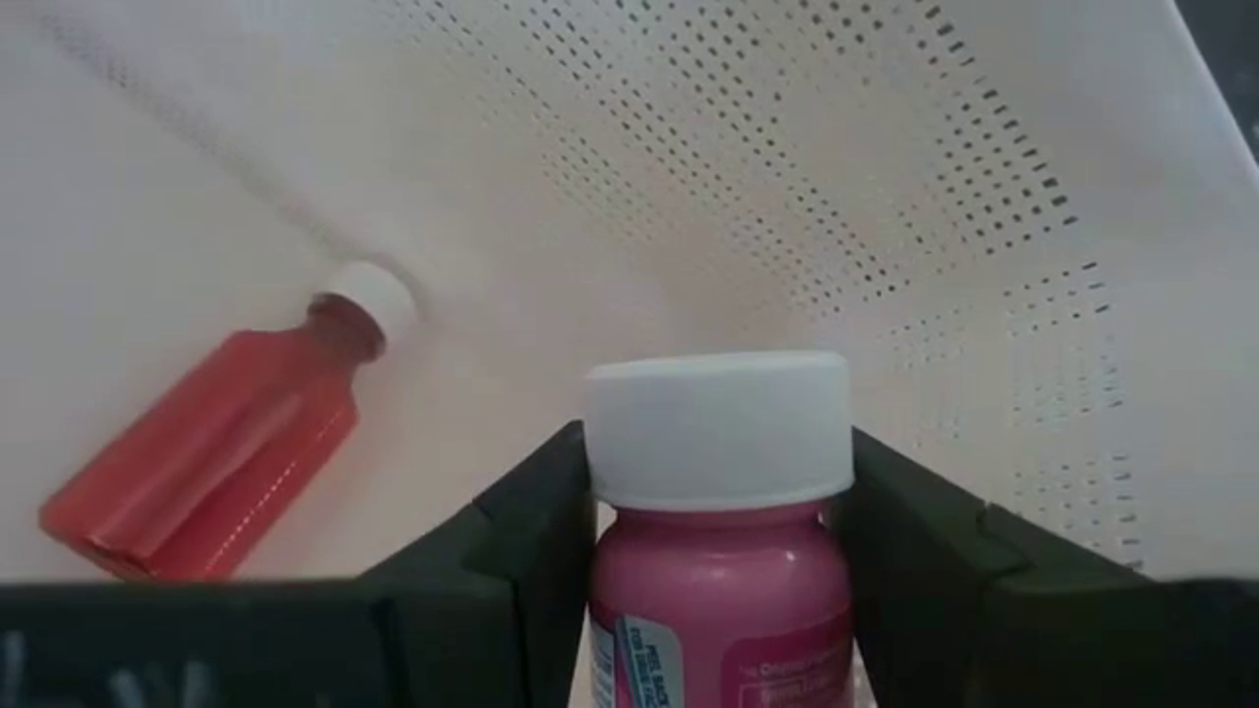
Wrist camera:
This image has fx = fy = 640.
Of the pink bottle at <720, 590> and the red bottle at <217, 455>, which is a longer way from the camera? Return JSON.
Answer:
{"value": "red bottle"}
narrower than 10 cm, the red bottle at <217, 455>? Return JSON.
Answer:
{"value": true}
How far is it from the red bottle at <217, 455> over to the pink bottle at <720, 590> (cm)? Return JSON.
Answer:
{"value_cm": 16.5}
